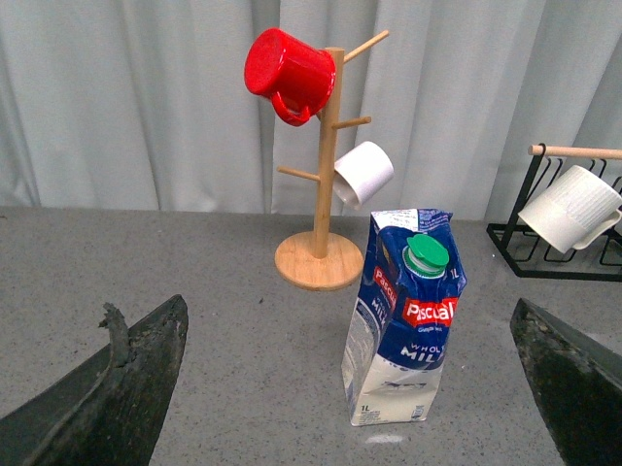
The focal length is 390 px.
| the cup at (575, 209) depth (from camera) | 50.3 cm |
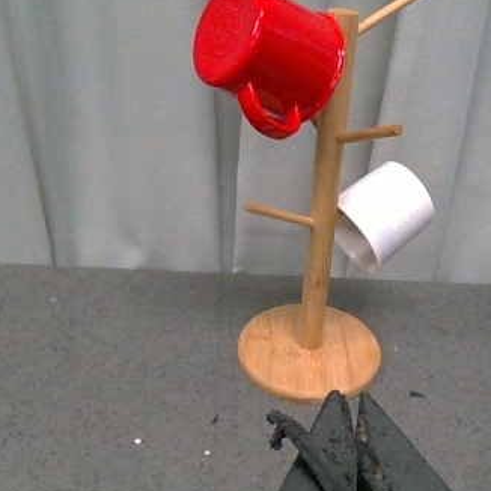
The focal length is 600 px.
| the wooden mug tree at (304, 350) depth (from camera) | 54.1 cm |
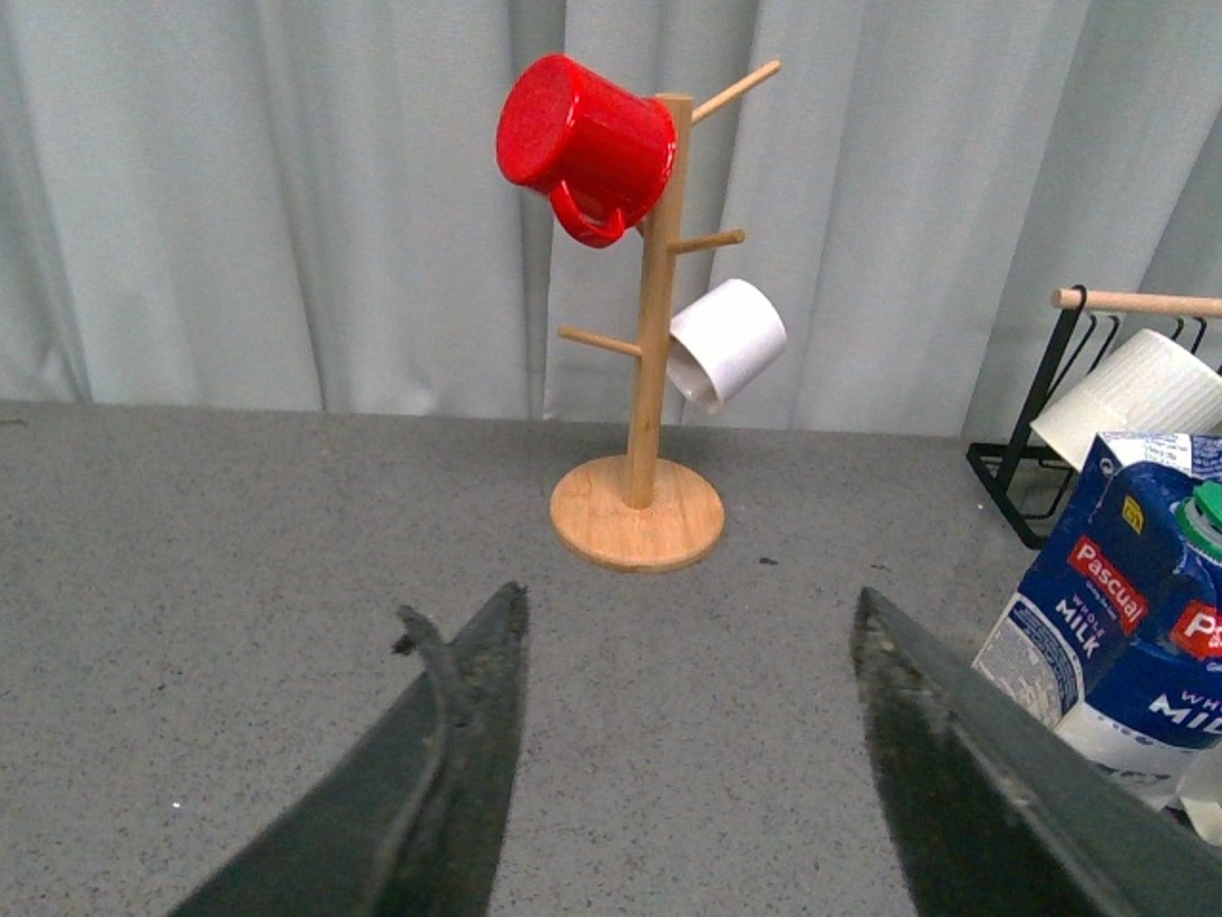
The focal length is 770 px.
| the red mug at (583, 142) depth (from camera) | 37.0 cm |
